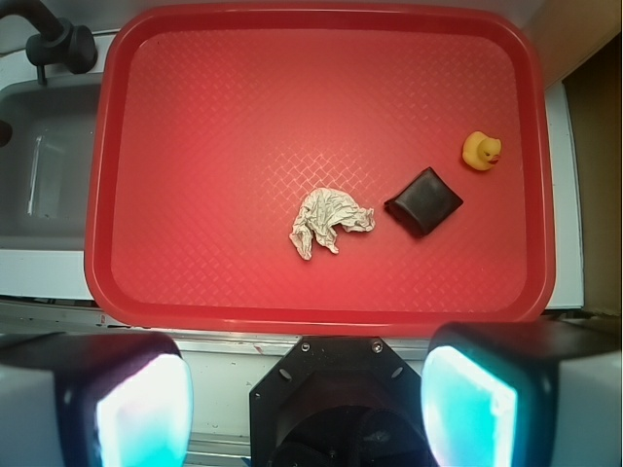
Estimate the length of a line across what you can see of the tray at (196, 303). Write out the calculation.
True size: about 46.7 cm
Edge pixels: (92, 161), (551, 176)
Apparent size = sqrt((551 - 92)^2 + (176 - 161)^2) = 459 px
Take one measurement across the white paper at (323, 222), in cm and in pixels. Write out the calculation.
True size: about 7.2 cm
Edge pixels: (294, 243), (355, 201)
Apparent size = sqrt((355 - 294)^2 + (243 - 201)^2) = 74 px
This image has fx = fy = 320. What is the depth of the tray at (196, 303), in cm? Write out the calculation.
Distance from the camera = focal length * true size / apparent size = 320 * 46.7 / 459 = 32.6 cm
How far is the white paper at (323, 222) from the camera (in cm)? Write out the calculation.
Distance from the camera = focal length * true size / apparent size = 320 * 7.2 / 74 = 31.1 cm
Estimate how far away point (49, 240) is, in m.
0.36
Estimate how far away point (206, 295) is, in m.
0.32
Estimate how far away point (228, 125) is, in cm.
33.4
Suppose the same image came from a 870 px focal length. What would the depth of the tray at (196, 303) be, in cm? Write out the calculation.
Distance from the camera = focal length * true size / apparent size = 870 * 46.7 / 459 = 88.5 cm
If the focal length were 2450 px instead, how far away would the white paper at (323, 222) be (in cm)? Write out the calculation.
Distance from the camera = focal length * true size / apparent size = 2450 * 7.2 / 74 = 238.4 cm
